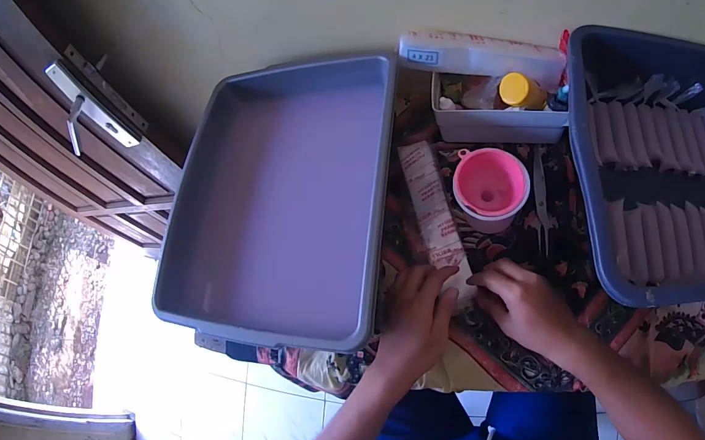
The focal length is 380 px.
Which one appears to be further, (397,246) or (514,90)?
(397,246)

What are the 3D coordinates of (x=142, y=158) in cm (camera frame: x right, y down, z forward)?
(-45.3, -12.4, 70.5)

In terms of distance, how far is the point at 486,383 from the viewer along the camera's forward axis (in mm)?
399

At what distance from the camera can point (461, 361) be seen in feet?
1.374

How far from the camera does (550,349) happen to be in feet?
1.079

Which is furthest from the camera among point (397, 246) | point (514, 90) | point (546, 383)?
point (397, 246)

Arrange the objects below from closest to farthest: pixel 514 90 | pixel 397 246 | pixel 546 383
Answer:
pixel 546 383 < pixel 514 90 < pixel 397 246

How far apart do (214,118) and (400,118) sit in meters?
0.293

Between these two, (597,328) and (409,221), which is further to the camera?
(409,221)

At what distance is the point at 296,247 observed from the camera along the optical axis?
1.729ft

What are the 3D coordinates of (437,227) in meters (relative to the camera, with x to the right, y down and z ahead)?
(0.108, 0.010, 0.473)

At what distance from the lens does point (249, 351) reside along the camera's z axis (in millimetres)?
508

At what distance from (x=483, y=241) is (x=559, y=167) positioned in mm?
157

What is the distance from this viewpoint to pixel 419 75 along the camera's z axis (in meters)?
0.585

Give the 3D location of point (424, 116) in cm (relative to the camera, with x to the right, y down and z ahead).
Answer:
(10.8, -15.9, 55.6)

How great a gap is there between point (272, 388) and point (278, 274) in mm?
793

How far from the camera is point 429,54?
0.459 m

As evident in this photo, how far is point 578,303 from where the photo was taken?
401 millimetres

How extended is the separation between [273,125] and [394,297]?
29.8 centimetres

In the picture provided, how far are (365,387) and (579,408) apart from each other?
0.319 m

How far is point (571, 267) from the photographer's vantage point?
42.3cm

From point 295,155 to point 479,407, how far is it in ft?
1.698
